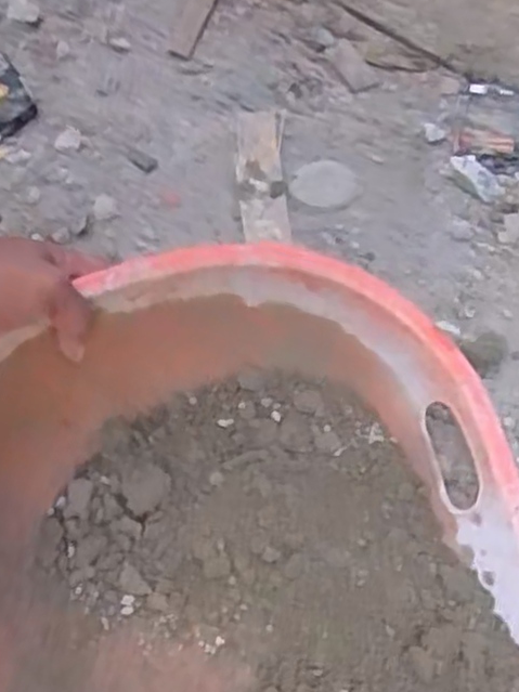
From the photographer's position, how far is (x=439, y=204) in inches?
31.24

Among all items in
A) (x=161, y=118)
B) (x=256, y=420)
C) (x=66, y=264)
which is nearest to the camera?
(x=66, y=264)

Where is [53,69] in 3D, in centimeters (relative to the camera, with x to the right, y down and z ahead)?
(-22.0, -29.7, 93.2)

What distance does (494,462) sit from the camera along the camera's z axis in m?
0.545

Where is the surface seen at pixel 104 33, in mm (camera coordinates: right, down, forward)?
(-169, -348, 960)

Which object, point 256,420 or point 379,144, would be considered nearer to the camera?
point 256,420

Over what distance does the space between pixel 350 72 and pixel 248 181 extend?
202 mm

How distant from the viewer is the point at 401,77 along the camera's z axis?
89.3cm

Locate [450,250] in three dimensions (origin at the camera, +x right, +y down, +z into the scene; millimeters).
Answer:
(189, -91, 756)

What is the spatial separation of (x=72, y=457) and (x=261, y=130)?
40.7cm

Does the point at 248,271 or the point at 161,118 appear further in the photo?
the point at 161,118

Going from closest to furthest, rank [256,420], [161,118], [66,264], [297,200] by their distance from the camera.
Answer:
[66,264] < [256,420] < [297,200] < [161,118]

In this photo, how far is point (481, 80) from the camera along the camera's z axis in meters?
0.876

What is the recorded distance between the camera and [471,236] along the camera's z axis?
76.2cm

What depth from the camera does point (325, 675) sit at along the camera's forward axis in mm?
506

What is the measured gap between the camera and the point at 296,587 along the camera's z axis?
557 millimetres

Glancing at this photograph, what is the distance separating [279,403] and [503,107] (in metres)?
0.447

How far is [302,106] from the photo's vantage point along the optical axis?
0.875 meters

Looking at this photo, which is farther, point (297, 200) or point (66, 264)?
point (297, 200)

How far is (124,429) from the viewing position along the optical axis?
24.61 inches

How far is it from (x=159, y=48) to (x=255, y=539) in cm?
61.0

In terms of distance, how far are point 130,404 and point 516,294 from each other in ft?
1.210

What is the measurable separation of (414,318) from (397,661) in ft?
0.816
